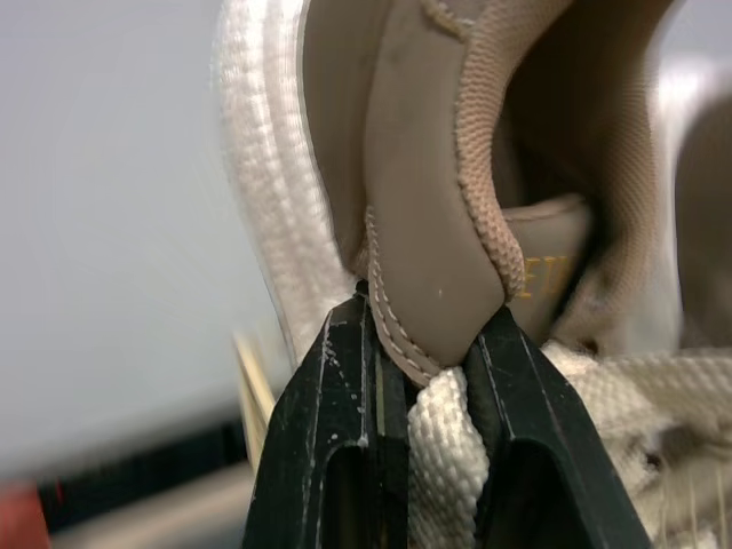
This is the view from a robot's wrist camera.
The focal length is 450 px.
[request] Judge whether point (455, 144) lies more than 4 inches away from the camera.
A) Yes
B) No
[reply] B) No
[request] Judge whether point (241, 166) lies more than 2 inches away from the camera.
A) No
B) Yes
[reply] B) Yes
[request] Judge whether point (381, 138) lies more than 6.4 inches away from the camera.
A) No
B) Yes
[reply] A) No
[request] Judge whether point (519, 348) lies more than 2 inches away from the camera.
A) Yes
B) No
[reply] A) Yes
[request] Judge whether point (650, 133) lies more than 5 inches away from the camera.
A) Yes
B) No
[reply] B) No
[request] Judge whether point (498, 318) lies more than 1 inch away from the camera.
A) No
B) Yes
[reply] B) Yes
